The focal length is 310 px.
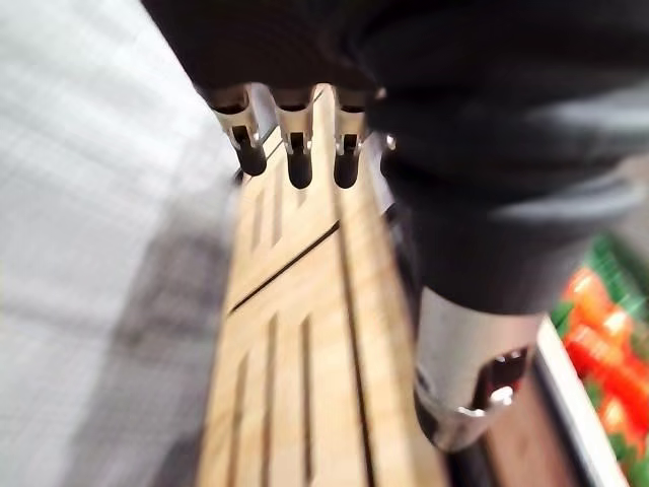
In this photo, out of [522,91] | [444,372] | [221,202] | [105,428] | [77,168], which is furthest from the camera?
[221,202]

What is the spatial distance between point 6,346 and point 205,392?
0.299m

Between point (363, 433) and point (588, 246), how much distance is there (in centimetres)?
31.5

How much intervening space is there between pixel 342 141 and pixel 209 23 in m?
0.096

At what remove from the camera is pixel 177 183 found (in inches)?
31.59

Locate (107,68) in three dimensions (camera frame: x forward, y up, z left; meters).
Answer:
(0.826, 0.496, 0.610)

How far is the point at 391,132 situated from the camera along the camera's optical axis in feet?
0.209

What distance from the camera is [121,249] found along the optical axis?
61.3 centimetres

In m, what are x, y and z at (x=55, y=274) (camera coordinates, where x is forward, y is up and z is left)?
(0.511, -0.038, 0.466)

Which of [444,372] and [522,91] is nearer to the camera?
[522,91]

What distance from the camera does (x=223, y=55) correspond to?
7.9 centimetres

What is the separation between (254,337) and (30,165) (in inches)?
20.80

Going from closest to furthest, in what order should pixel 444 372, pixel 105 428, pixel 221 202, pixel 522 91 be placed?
pixel 522 91, pixel 444 372, pixel 105 428, pixel 221 202

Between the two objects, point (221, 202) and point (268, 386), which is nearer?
point (268, 386)

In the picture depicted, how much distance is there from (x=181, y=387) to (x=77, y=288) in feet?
0.806

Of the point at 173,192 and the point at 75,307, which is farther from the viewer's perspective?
the point at 173,192

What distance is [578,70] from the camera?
1.71 inches

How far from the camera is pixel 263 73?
0.084 meters

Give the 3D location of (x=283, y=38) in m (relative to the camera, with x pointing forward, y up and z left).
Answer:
(0.072, 0.050, 0.012)

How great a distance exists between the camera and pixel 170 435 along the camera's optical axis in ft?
1.660

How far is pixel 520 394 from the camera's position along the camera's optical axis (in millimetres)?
221

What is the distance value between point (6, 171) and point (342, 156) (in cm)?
69.3

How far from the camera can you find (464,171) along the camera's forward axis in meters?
0.056
